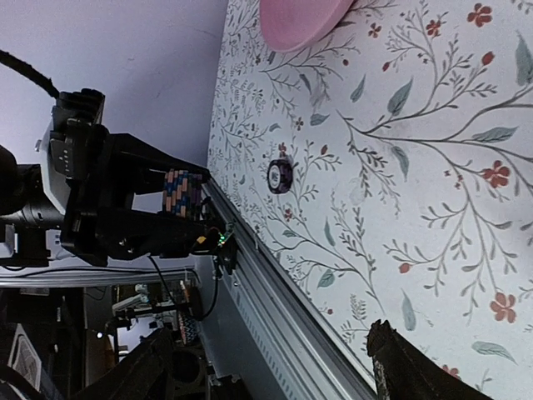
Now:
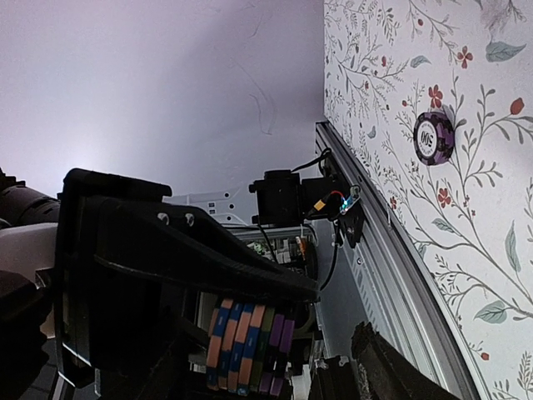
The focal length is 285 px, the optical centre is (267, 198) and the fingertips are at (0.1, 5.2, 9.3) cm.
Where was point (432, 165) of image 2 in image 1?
[279, 194]
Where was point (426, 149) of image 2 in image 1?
[274, 183]
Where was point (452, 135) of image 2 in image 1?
[290, 173]
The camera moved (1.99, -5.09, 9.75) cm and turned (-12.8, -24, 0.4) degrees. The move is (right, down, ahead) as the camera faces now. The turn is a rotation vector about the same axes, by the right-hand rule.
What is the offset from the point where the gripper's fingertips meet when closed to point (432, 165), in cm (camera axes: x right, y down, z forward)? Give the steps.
In image 1: (279, 194)
Lens distortion: too large to triangulate
Depth by eye: about 18.4 cm
Right of the camera: about 12.1 cm
Down from the camera: about -2.4 cm
Offset = (right, down, depth) - fingertips = (12.1, -2.4, 18.4) - (0.1, 5.2, 9.3) = (12.0, -7.6, 9.1) cm
Between the fingers? no
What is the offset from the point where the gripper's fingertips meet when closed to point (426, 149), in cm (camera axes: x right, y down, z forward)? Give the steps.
In image 1: (274, 183)
Lens distortion: too large to triangulate
Depth by eye: about 18.6 cm
Right of the camera: about 11.8 cm
Down from the camera: about -3.6 cm
Offset = (right, down, depth) - fingertips = (11.8, -3.6, 18.6) - (0.1, 5.2, 9.3) = (11.7, -8.8, 9.3) cm
Between the fingers? no
